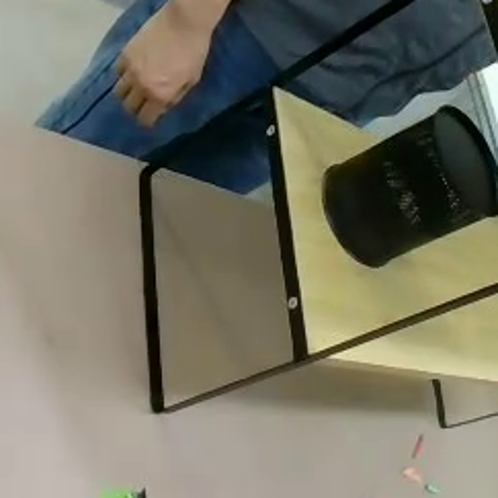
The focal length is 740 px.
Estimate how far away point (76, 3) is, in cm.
179.7
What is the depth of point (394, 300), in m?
0.55
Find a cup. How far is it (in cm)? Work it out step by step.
Pixel: (410, 185)
Endpoints: (332, 230), (491, 150)
Apparent size = √((491 − 332)² + (230 − 150)²) = 178 px
True size ≈ 12.2 cm
Distance from the camera = focal length × true size ÷ apparent size = 740 × 12.2 ÷ 178 = 50.7 cm
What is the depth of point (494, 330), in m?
0.65
